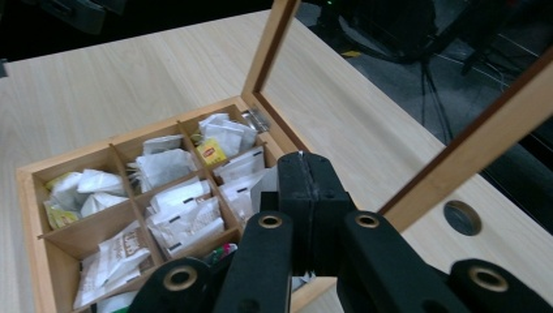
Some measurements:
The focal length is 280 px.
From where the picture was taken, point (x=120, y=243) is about 25.0 centimetres away.
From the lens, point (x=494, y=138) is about 16.1 centimetres away.
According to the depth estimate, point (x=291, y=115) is 29.6 centimetres from the camera.
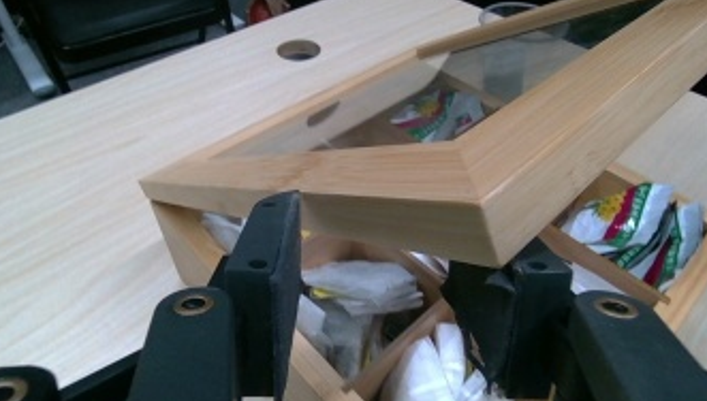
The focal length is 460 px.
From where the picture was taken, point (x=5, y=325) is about 27.4 centimetres away.
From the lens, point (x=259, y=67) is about 49.5 centimetres away.
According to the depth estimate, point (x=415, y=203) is 8.0 centimetres from the camera.
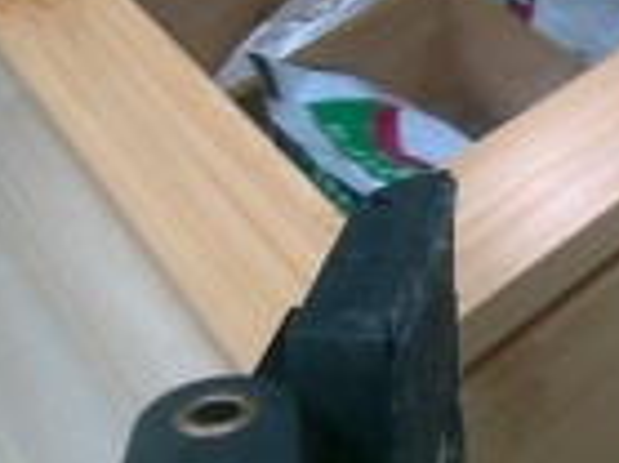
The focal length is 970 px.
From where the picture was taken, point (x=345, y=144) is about 17.8 centimetres away.
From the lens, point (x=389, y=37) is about 20.1 centimetres away.
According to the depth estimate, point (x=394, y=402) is 7.2 centimetres from the camera.
